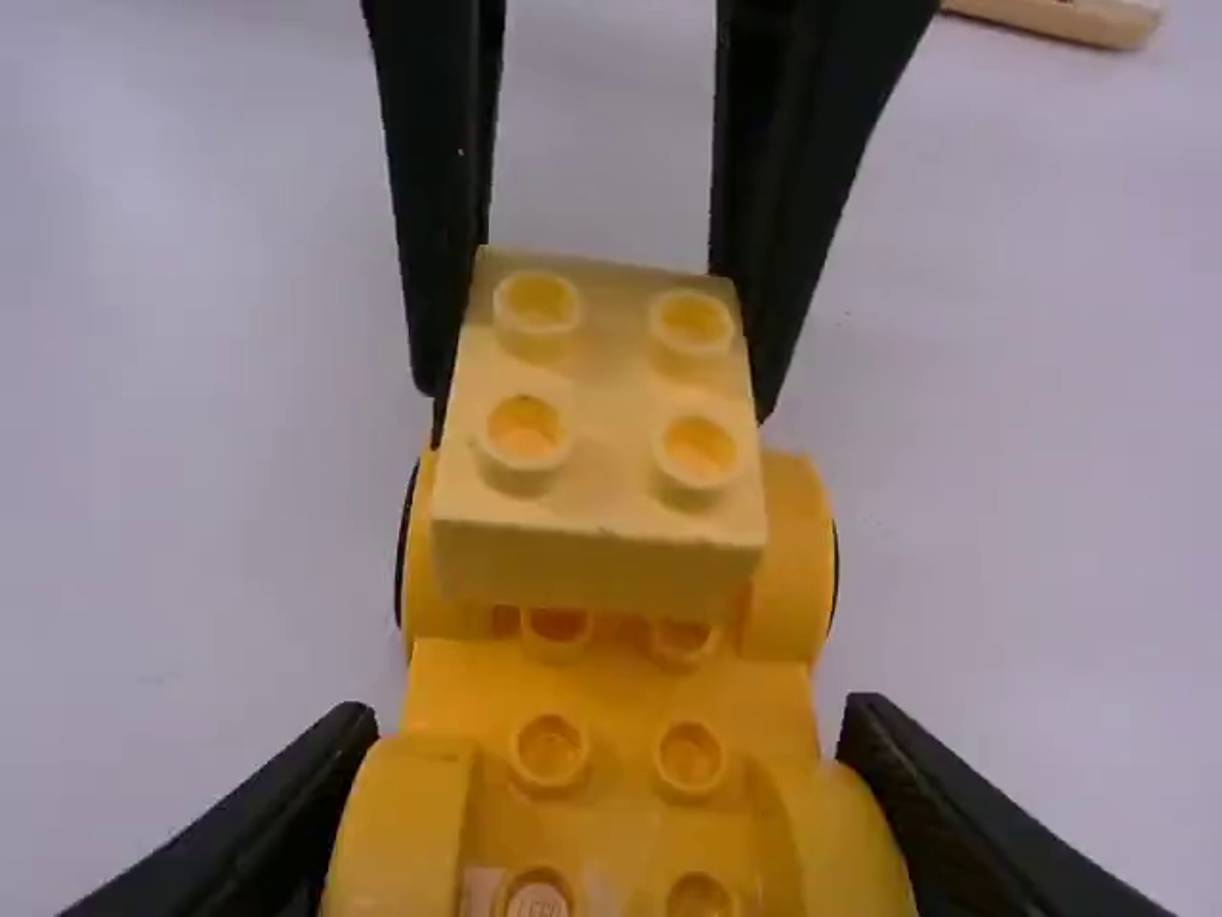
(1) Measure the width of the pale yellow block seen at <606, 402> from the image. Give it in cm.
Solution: 3.2 cm
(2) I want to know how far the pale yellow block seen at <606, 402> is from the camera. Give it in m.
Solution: 0.077 m
